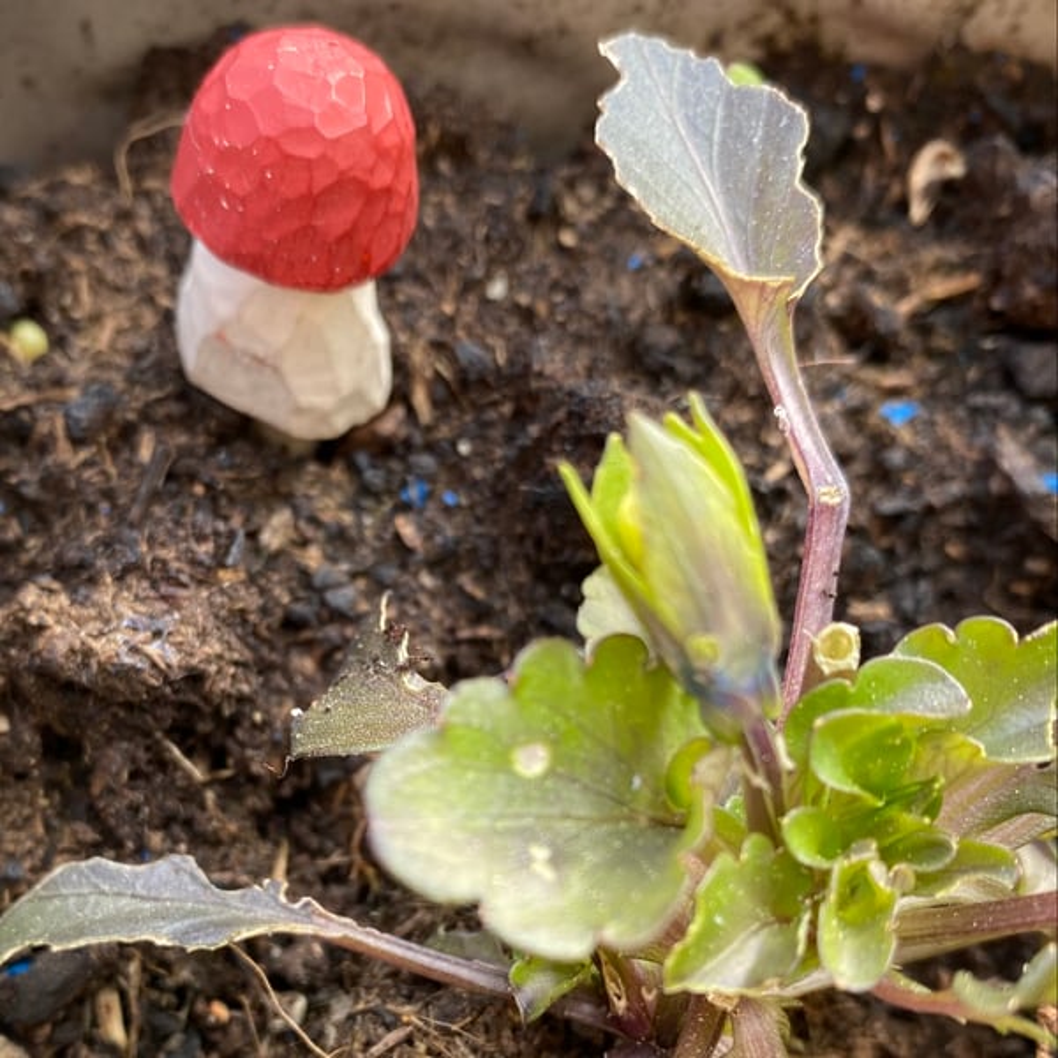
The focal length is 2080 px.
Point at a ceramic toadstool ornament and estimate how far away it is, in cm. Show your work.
Pixel: (295, 230)
Opposite edges: (288, 434), (305, 25)
Apparent span = sqrt((305 - 288)^2 + (434 - 25)^2) = 409 px
Actual span ≈ 4.0 cm
Distance = focal length * actual span / apparent span = 2080 * 4.0 / 409 = 20.3 cm
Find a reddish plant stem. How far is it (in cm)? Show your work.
Pixel: (810, 469)
Opposite edges: (774, 286), (806, 688)
Apparent span = sqrt((806 - 774)^2 + (688 - 286)^2) = 403 px
Actual span ≈ 3.8 cm
Distance = focal length * actual span / apparent span = 2080 * 3.8 / 403 = 19.6 cm
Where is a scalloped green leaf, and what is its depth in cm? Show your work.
Pixel: (549, 799)
Opposite edges: (383, 863), (704, 732)
Apparent span = sqrt((704 - 383)^2 + (863 - 732)^2) = 347 px
Actual span ≈ 2.7 cm
Distance = focal length * actual span / apparent span = 2080 * 2.7 / 347 = 16.2 cm
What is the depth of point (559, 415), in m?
0.229
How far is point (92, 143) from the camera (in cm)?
25.5
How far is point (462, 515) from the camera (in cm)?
23.3
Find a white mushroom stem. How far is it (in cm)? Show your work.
Pixel: (283, 348)
Opposite edges: (177, 304), (388, 394)
Apparent span = sqrt((388 - 177)^2 + (394 - 304)^2) = 229 px
Actual span ≈ 2.5 cm
Distance = focal length * actual span / apparent span = 2080 * 2.5 / 229 = 22.7 cm
